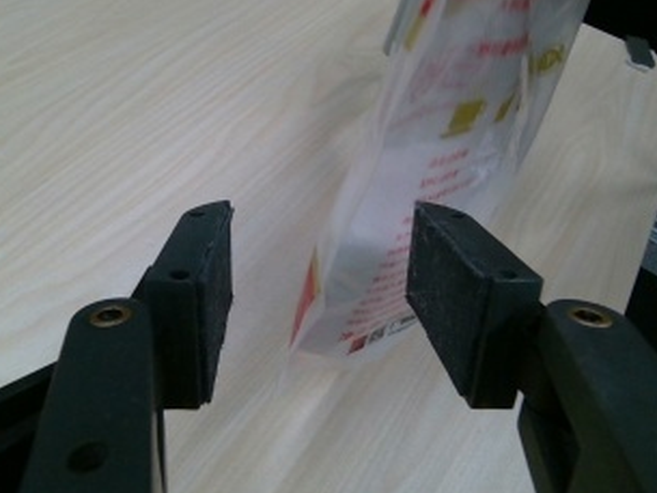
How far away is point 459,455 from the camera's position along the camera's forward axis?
228mm

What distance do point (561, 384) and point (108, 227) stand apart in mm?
251

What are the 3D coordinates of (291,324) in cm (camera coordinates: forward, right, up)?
(24.8, -2.0, -4.1)

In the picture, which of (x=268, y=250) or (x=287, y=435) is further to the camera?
(x=268, y=250)

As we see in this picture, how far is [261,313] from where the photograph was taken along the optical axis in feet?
0.815

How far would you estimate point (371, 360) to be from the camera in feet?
0.802

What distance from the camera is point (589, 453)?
58 mm

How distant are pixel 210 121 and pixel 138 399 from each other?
0.954 feet

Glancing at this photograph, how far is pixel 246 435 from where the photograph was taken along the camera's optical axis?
0.702 feet

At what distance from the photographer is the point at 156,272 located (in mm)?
79

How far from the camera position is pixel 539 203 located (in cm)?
33.2

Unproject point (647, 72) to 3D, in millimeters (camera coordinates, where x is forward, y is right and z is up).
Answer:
(453, 293, 161)

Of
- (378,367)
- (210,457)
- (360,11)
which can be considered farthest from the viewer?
(360,11)

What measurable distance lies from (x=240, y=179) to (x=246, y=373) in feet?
0.413

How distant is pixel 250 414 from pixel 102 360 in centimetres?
17.0

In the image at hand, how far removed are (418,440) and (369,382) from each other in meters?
0.035

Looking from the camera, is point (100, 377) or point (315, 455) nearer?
point (100, 377)

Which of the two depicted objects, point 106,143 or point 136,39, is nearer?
point 106,143

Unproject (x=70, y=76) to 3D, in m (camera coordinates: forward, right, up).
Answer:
(0.321, -0.187, 0.123)

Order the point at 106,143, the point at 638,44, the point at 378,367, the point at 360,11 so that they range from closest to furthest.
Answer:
the point at 378,367 → the point at 106,143 → the point at 360,11 → the point at 638,44

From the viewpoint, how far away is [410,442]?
22.7cm

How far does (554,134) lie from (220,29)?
0.925 feet

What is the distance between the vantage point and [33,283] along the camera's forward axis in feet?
0.764
